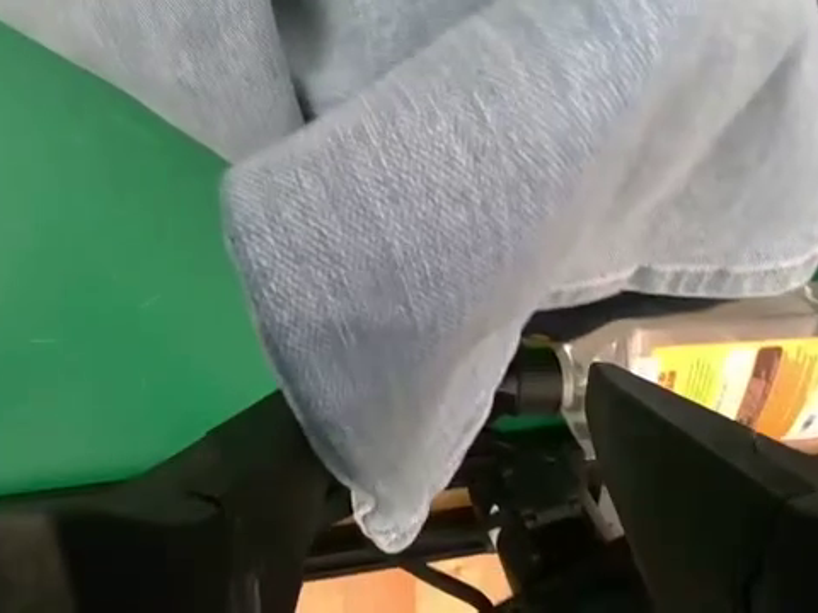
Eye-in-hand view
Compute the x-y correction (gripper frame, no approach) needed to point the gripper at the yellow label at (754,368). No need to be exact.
right: 147 mm and down: 59 mm

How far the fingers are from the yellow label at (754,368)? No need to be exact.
roughly 204 mm

